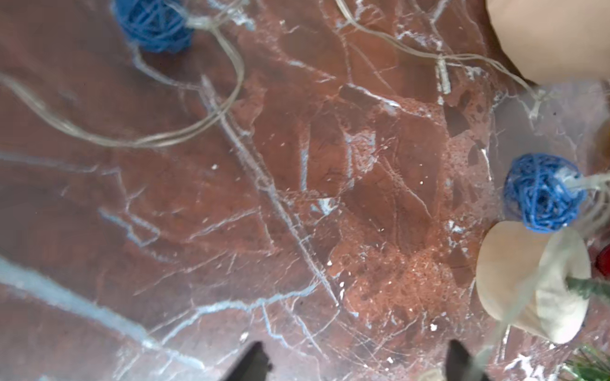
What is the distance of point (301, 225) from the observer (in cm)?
18.3

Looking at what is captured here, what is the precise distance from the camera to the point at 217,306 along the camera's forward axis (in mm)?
167

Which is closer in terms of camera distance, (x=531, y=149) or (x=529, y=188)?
(x=529, y=188)

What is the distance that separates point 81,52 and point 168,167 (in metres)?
0.055

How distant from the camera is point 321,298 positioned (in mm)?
188

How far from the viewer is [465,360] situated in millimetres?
79

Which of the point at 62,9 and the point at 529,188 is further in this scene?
the point at 529,188

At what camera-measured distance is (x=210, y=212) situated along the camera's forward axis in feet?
0.542

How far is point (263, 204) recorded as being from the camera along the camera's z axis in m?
0.175

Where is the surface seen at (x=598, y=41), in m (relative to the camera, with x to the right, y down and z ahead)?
(0.203, -0.096, 0.184)

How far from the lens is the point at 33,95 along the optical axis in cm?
14.1

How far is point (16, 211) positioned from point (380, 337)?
19.3cm

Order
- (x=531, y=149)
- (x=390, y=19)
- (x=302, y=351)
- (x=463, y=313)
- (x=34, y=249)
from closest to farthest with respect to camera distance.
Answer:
(x=34, y=249) → (x=302, y=351) → (x=390, y=19) → (x=463, y=313) → (x=531, y=149)

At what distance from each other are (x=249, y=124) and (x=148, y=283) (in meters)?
0.085

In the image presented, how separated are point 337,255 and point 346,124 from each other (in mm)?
76

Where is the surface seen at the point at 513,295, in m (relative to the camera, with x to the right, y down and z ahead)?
(0.158, 0.075, 0.217)

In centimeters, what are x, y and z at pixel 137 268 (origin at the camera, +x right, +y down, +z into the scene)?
(-7.3, 3.3, 15.4)

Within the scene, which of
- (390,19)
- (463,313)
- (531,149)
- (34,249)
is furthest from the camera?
(531,149)

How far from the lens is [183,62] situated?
16.0 centimetres

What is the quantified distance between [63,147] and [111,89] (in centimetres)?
2.9

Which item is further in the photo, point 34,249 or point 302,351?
point 302,351

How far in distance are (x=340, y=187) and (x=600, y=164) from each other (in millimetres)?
358

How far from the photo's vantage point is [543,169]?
193mm
